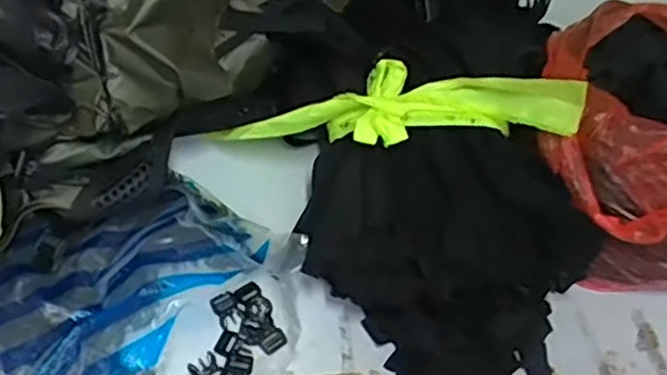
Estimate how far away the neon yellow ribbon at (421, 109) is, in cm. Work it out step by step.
Edge pixels: (210, 135), (585, 82)
Actual size ≈ 33.1 cm
Size in pixels = √((585 - 210)² + (135 - 82)²) = 379 px
Focal length ≈ 710 px
Distance = focal length × actual size / size in pixels = 710 × 33.1 / 379 = 62.0 cm
